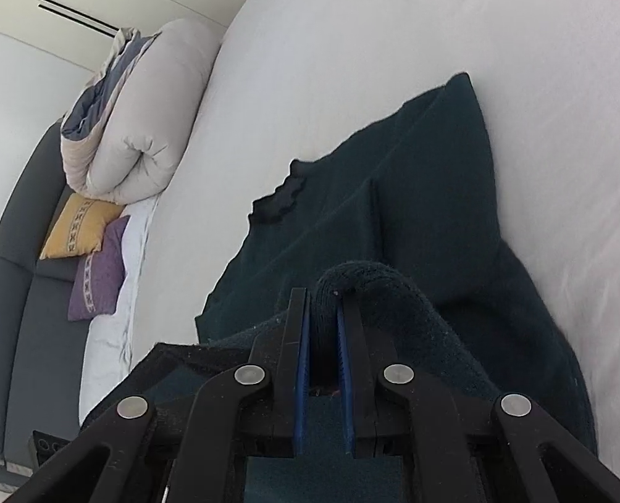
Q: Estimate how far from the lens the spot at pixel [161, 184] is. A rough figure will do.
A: About 50 in.
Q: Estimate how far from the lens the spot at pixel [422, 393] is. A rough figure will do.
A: About 3 in.
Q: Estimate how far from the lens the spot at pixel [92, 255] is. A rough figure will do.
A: About 53 in.
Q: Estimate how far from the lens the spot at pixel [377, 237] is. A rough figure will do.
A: About 13 in.
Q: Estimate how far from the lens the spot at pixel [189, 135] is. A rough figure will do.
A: About 46 in.
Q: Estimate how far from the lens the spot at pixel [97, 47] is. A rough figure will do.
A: About 80 in.
